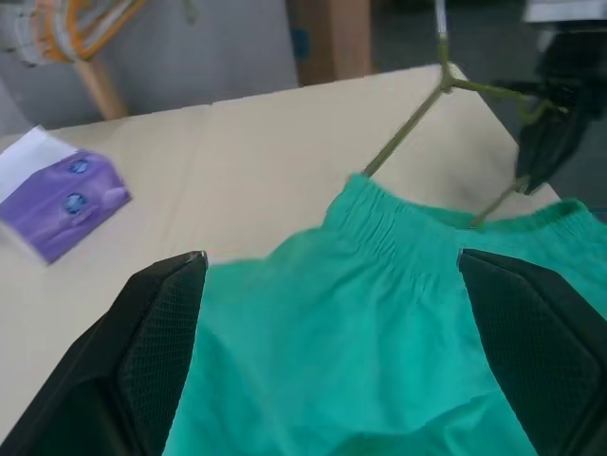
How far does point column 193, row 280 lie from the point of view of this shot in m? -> 0.093 metres
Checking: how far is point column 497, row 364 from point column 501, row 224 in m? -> 0.239 metres
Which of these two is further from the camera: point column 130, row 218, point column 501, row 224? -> point column 130, row 218
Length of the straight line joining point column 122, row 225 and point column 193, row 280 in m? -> 0.370 metres
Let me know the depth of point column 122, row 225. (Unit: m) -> 0.418 metres
